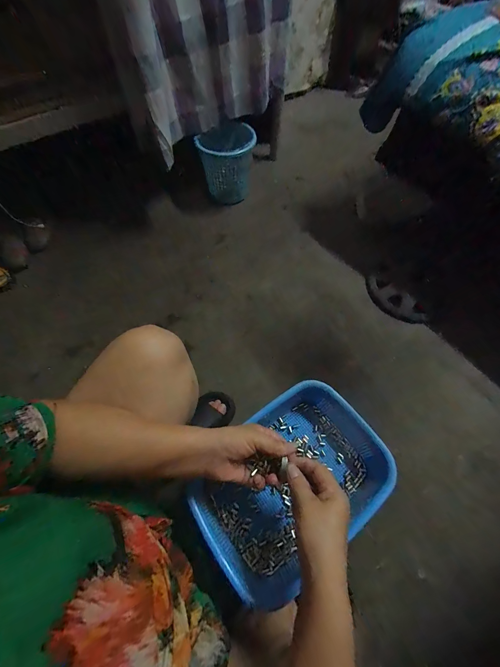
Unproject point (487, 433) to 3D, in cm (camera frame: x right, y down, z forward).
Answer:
(65.4, 27.4, 75.6)

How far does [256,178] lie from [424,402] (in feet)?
3.567

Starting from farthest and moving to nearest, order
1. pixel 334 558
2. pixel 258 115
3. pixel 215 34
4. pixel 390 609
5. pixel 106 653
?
pixel 258 115, pixel 215 34, pixel 390 609, pixel 334 558, pixel 106 653

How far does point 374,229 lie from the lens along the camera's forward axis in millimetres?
963

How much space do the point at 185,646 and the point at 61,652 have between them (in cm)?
19.0

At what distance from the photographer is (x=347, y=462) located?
47.8cm

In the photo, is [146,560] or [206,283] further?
[206,283]

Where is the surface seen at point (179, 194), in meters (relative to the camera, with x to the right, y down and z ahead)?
(-0.302, -0.589, 1.167)

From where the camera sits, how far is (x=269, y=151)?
4.150 feet

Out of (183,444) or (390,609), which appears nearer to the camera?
(183,444)

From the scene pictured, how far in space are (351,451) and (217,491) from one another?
24.0 centimetres

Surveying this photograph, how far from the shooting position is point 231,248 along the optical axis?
114.6cm

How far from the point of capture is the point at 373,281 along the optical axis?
38.91 inches

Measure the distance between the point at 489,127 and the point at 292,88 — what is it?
49.43 inches

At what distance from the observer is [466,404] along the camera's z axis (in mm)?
816

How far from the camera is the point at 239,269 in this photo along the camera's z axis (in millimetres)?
1048

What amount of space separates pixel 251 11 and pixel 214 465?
1205mm

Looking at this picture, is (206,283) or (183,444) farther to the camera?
(206,283)

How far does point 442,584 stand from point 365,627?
19.6cm

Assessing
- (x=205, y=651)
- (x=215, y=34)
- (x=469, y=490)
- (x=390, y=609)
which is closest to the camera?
(x=205, y=651)

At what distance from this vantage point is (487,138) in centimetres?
68.8

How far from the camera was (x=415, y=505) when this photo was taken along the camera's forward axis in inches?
29.24

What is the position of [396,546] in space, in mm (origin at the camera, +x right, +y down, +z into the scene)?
(374, 542, 699)
